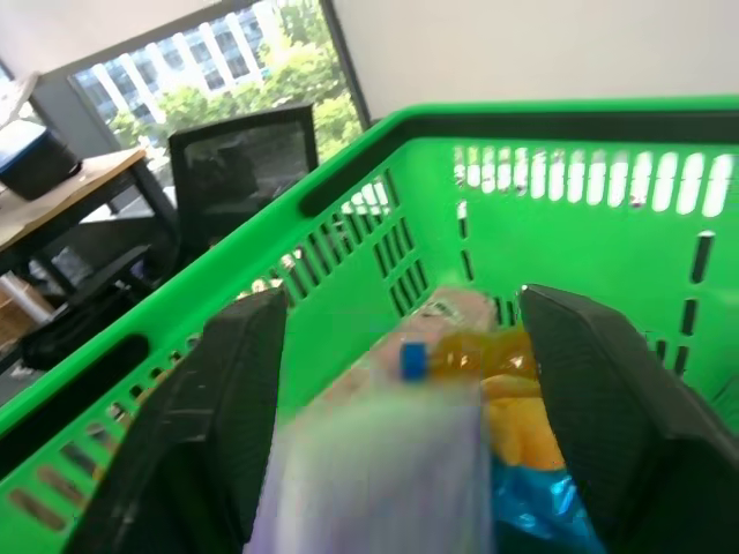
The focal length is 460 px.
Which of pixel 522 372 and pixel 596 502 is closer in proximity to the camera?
pixel 596 502

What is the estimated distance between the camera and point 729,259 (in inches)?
8.88

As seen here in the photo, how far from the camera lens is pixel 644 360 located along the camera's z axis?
0.07 metres

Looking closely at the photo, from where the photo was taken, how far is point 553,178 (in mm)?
280

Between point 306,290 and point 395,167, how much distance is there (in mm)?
114

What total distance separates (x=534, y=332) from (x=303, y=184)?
221 millimetres

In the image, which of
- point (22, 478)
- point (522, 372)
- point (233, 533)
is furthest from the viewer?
point (522, 372)

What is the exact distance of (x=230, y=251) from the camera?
260 millimetres

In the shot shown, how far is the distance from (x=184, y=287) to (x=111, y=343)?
4.5 centimetres

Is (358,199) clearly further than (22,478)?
Yes

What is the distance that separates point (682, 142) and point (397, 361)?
208 mm

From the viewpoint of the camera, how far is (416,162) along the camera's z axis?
345 mm

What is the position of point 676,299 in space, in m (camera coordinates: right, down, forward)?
(0.175, 0.013, 0.256)

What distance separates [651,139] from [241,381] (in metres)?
0.24

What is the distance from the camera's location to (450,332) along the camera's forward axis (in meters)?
0.33

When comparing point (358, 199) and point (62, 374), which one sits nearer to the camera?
point (62, 374)

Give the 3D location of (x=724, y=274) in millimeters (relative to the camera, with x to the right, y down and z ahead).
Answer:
(182, -2, 230)

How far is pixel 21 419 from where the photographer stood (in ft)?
0.67

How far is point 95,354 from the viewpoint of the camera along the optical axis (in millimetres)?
221

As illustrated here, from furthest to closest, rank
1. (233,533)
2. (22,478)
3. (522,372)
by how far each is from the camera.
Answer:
(522,372) → (22,478) → (233,533)

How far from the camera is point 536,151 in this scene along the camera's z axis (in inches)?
11.02

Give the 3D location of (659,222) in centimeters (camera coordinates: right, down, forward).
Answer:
(15.8, -3.0, 24.6)
